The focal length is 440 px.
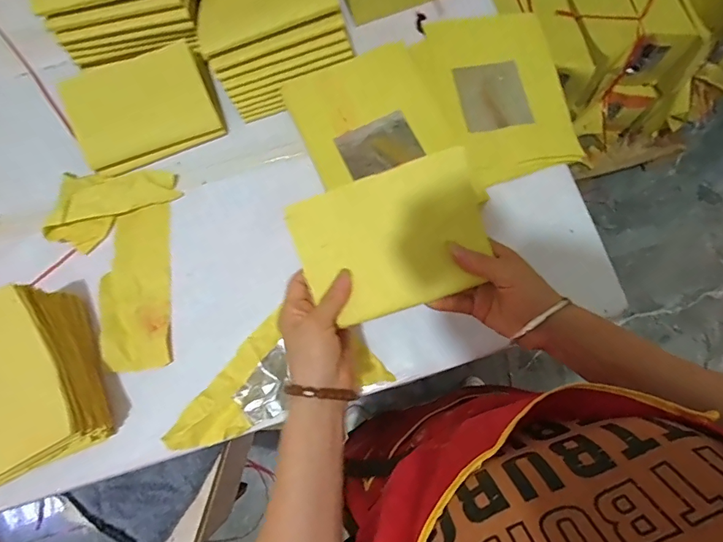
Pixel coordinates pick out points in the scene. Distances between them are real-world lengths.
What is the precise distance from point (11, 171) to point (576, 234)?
2.712ft

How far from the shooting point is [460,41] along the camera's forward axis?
1.937 ft

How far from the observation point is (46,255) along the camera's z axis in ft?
1.83

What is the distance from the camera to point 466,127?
0.55 metres

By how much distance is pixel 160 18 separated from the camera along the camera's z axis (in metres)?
0.55

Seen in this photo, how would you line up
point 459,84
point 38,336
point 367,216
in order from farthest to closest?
1. point 459,84
2. point 38,336
3. point 367,216

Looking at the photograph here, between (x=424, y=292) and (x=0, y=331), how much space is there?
0.39 metres

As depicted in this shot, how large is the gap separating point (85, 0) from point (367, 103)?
0.34m

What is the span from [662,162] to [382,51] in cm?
140.0

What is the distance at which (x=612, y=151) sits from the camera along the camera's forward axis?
1435mm

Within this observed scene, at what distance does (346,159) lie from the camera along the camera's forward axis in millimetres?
518

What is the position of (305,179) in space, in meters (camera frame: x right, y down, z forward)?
(-0.067, -0.112, 0.540)

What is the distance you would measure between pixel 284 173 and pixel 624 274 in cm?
141.3

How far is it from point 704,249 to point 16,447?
71.39 inches

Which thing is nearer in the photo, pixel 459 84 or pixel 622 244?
pixel 459 84

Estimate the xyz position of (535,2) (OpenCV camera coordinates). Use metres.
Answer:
(0.392, -0.603, 0.954)

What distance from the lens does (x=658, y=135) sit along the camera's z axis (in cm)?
141.1

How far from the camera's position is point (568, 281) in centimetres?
51.4

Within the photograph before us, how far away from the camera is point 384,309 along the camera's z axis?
1.235ft

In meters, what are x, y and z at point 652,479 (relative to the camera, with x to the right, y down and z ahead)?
(0.133, 0.095, 0.191)

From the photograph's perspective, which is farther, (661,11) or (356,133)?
(661,11)

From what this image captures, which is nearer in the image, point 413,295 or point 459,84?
point 413,295

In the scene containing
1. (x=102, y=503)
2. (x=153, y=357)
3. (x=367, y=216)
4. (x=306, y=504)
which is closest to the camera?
(x=306, y=504)
